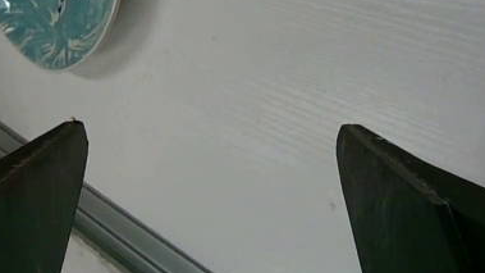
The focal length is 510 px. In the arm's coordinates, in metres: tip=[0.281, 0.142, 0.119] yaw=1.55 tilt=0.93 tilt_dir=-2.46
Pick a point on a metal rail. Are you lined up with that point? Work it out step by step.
Metal rail: pixel (124, 237)
Going straight down, the gripper lands at: (375, 69)
Gap right in the image ≈ -0.207 m
Gap up in the image ≈ -0.170 m
Image right, in the arm's axes = (cos(yaw), sin(yaw)) = (cos(1.55), sin(1.55)) = (0.021, 1.000)
Image up, in the arm's axes = (-sin(yaw), cos(yaw)) = (-1.000, 0.021)
Move = gap right × image right + gap up × image up = -0.207 × (0.021, 1.000) + (-0.170) × (-1.000, 0.021) = (0.166, -0.211) m
New position = tip + move = (0.281, 0.142) + (0.166, -0.211) = (0.447, -0.069) m
Distance to move = √(0.166² + (-0.211)²) = 0.268 m
Lined up (within 0.02 m)? 0.268 ≥ 0.02, so no
